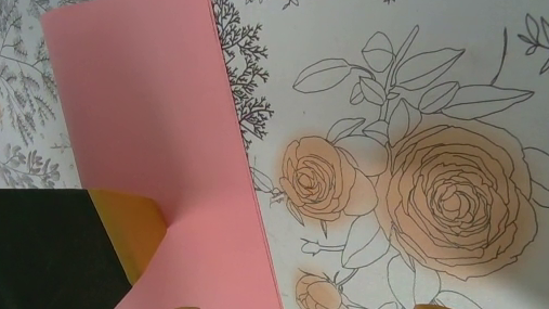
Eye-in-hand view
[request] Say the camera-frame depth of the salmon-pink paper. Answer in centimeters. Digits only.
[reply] 17.4
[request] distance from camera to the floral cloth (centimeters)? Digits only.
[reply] 10.0
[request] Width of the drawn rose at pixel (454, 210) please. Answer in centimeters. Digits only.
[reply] 3.8
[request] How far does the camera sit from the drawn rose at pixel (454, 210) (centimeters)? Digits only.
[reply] 10.5
